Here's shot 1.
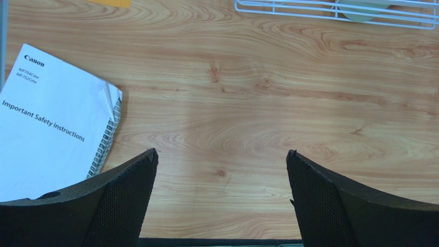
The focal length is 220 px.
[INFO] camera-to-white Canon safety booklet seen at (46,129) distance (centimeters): 34
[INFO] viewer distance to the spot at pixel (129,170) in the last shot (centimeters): 10
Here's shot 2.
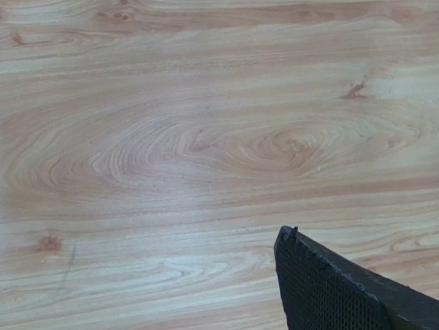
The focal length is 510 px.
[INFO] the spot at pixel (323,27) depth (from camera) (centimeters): 41
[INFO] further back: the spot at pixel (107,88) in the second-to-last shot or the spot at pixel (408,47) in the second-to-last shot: spot at pixel (408,47) in the second-to-last shot
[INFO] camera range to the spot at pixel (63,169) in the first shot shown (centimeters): 34
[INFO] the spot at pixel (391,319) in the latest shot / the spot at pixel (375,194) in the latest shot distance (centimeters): 36
